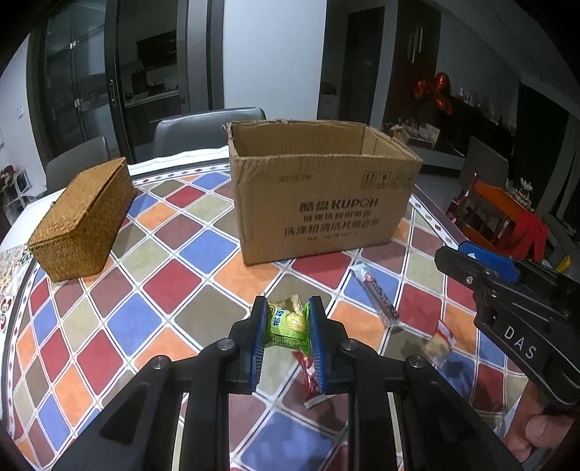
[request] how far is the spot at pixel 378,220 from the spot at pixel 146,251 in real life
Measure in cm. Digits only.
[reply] 34.9
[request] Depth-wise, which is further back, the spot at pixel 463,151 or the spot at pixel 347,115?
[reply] spot at pixel 347,115
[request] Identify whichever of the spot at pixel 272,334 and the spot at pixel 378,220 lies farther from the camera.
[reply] spot at pixel 378,220
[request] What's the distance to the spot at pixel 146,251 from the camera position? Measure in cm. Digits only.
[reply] 30.1
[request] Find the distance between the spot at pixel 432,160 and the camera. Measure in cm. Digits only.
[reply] 210.2
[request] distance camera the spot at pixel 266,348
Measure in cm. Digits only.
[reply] 21.6
